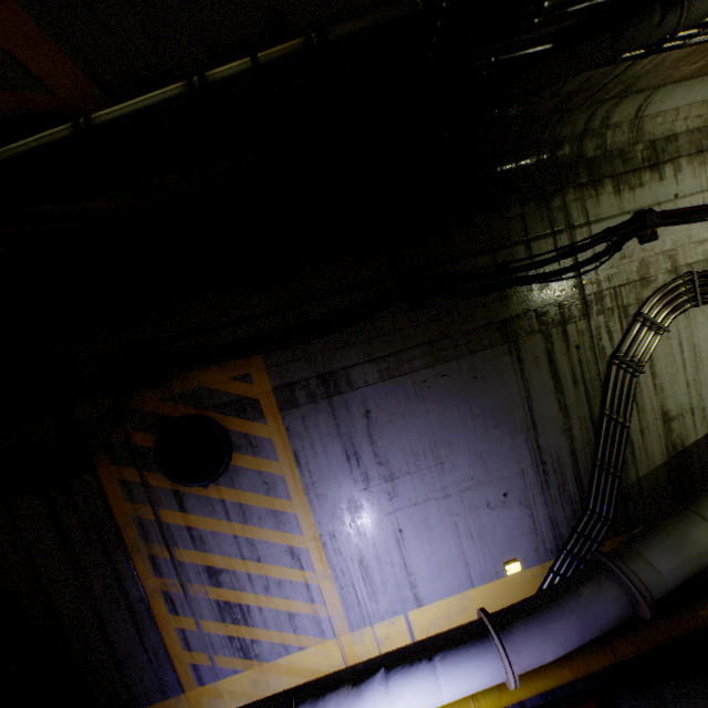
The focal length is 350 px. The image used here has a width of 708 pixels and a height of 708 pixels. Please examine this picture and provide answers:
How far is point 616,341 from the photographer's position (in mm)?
4445

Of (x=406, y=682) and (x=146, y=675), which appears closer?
(x=406, y=682)

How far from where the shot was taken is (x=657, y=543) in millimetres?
3537

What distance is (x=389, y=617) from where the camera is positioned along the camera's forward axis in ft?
14.6

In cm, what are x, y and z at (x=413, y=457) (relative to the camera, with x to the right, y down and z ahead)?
(72, 125, 429)

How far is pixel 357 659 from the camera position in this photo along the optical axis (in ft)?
14.6

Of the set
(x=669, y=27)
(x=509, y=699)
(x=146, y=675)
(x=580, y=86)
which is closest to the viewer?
(x=669, y=27)

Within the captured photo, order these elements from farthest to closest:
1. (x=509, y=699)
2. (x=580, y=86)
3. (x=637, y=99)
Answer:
1. (x=637, y=99)
2. (x=509, y=699)
3. (x=580, y=86)

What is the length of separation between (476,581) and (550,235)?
4.42 metres

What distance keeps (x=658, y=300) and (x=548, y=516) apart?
3.04 m

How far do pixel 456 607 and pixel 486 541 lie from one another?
95 centimetres

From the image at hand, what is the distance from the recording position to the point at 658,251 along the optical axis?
4395mm

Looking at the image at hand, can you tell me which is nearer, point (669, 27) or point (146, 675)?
point (669, 27)

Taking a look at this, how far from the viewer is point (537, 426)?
4434mm

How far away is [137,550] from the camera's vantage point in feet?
13.3

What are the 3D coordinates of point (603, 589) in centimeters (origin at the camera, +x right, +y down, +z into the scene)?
(243, 229, 346)

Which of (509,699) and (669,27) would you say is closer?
(669,27)

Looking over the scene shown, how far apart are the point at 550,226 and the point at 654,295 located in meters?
1.60

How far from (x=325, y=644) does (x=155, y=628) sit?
2.03m

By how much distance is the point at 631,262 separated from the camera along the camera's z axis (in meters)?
4.37

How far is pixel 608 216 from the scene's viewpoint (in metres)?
4.28

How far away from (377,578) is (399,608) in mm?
524

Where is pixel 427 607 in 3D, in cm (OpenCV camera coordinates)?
(94, 323, 450)
